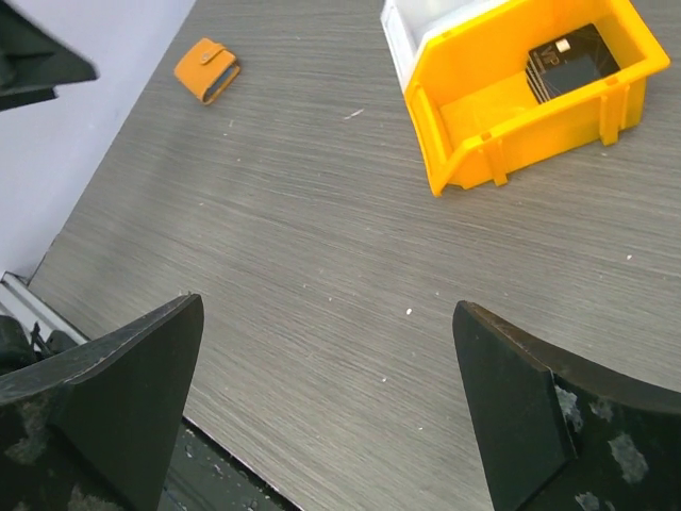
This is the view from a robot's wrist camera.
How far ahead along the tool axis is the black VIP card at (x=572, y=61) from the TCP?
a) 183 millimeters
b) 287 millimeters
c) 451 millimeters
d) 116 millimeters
b
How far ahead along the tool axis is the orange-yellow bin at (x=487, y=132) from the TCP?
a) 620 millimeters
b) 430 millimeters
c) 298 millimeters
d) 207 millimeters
d
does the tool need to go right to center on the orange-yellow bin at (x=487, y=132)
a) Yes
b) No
a
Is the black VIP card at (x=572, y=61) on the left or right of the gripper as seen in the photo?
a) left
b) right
b
